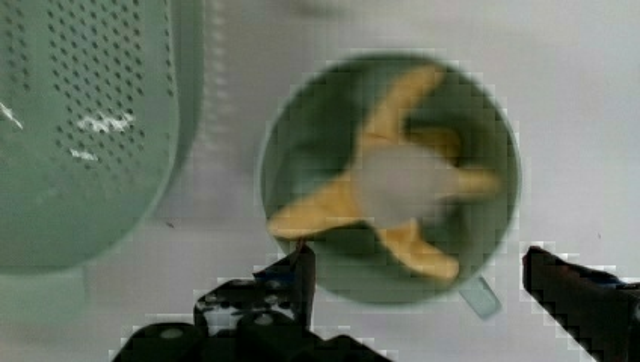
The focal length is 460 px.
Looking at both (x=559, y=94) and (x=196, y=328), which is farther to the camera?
(x=559, y=94)

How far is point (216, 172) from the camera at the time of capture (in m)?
0.299

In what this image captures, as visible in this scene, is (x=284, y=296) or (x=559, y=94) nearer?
(x=284, y=296)

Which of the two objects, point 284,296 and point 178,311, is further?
point 178,311

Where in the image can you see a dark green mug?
[494,227]

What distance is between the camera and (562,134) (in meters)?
0.296

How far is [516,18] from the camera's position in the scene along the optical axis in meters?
0.303

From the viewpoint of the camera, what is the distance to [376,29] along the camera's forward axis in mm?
303

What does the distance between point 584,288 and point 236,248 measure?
21.2 centimetres

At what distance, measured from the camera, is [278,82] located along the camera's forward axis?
300 millimetres

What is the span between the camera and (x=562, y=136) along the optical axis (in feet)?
0.970

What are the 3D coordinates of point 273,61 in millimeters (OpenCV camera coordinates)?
(-34, -74, 301)

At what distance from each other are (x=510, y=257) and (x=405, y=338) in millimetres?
83

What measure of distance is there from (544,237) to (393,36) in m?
0.159

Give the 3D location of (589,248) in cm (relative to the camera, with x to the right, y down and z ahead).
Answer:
(16.2, 4.5, 28.8)

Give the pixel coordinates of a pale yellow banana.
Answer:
(393, 180)

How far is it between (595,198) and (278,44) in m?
0.223

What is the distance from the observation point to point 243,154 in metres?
0.300

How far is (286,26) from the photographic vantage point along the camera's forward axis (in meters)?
0.302
